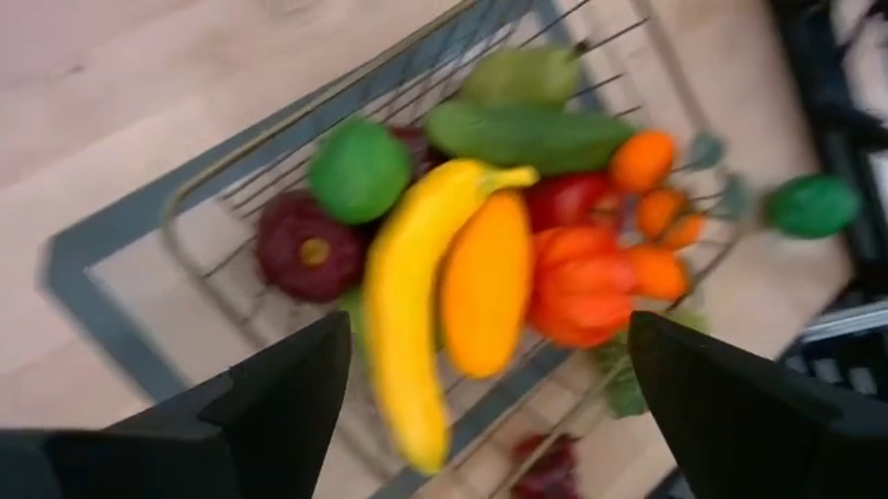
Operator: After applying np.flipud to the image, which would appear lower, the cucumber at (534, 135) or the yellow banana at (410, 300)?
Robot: the cucumber
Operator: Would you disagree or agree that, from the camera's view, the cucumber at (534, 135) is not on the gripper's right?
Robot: disagree
